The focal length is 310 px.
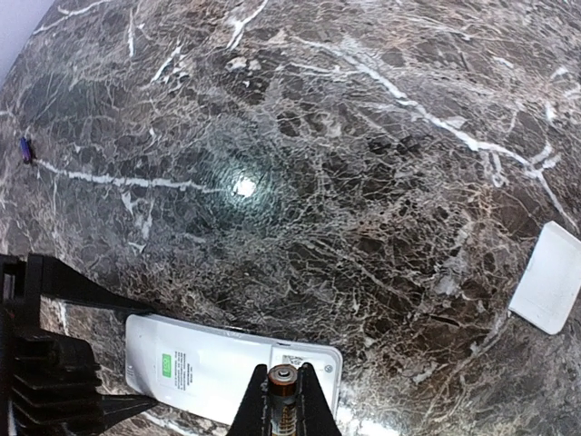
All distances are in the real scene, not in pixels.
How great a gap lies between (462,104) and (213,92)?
0.555 feet

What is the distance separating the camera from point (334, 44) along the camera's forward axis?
191 millimetres

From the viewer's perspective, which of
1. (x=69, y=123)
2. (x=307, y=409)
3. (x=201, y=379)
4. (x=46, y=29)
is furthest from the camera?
(x=46, y=29)

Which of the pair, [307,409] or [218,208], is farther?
[218,208]

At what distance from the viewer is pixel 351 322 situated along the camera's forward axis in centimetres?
15.9

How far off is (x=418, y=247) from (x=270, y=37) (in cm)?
17.9

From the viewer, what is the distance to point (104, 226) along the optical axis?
216mm

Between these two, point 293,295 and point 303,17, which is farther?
point 303,17

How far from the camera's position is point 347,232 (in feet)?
0.553

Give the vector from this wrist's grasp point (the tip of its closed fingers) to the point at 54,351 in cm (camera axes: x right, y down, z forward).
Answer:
(-6.4, -1.5, -2.9)

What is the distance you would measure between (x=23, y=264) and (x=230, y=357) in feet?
0.405

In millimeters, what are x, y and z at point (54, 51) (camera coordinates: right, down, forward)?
(-312, -230, 306)

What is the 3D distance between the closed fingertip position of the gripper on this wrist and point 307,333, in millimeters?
73

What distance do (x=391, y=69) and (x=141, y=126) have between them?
19.0 centimetres

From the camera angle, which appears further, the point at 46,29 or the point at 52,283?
the point at 46,29

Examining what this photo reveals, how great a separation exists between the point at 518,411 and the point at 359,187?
0.556 ft

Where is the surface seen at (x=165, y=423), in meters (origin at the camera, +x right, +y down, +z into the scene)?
(-0.082, 0.144, 0.176)

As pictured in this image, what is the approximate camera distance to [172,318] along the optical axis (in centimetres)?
18.0

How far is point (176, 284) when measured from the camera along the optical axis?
0.191 metres

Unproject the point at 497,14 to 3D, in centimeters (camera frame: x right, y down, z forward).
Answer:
(16.5, -15.6, 16.2)

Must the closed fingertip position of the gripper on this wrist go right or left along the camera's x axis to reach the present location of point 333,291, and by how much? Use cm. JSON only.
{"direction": "right", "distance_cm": 2.8}

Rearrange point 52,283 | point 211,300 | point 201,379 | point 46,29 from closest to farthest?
point 52,283
point 201,379
point 211,300
point 46,29

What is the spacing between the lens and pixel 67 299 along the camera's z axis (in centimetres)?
13.3

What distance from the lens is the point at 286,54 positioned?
0.199 meters

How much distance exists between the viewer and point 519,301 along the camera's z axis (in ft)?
0.427

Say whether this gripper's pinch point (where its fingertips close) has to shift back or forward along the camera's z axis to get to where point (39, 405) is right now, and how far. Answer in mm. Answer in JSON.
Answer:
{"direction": "back", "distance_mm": 39}
